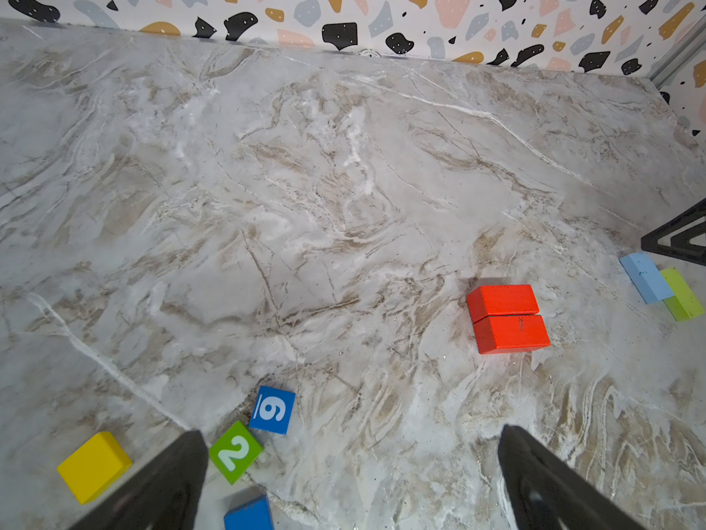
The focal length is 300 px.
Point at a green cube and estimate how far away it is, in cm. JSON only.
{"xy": [234, 451], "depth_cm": 22.5}
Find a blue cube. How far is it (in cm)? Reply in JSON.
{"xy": [273, 409], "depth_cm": 24.1}
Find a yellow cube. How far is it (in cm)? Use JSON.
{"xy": [96, 464], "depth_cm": 20.8}
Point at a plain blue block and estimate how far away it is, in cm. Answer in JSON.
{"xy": [644, 273], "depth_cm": 36.6}
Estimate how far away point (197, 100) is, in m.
0.37
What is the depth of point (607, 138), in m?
0.49
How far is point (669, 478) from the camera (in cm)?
29.0
